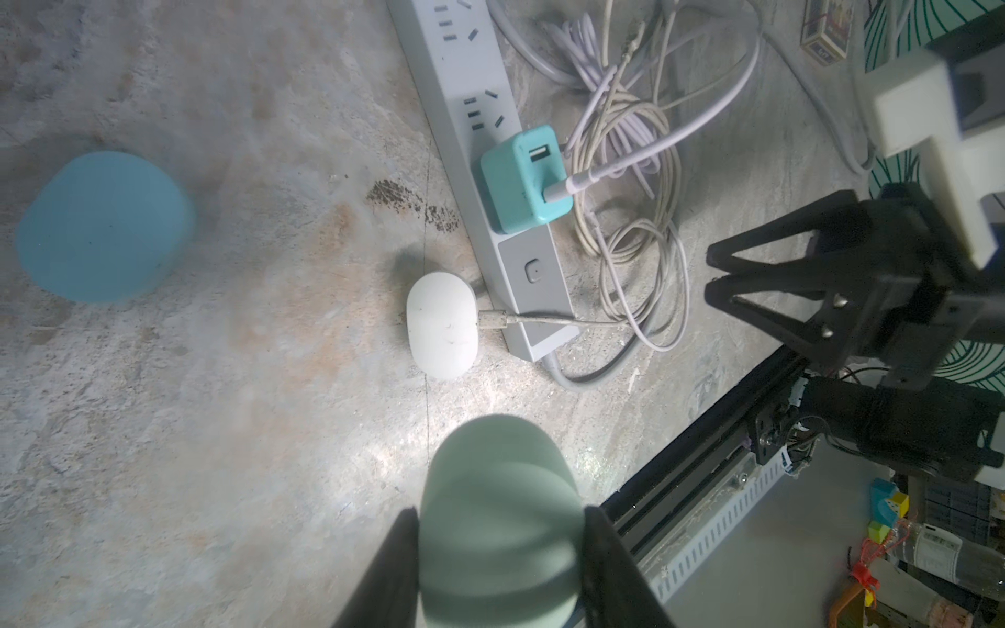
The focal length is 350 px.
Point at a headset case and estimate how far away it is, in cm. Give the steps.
Pixel: (443, 322)
Opposite edges: (407, 327), (477, 324)
Size in pixels = √((477 − 407)² + (327 − 324)²) = 70 px
Real size ≈ 4.1 cm
Distance = focal length × real size ÷ size in pixels = 350 × 4.1 ÷ 70 = 20.5 cm
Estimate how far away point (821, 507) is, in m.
0.511
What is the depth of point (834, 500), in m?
0.531
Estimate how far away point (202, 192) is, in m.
0.171
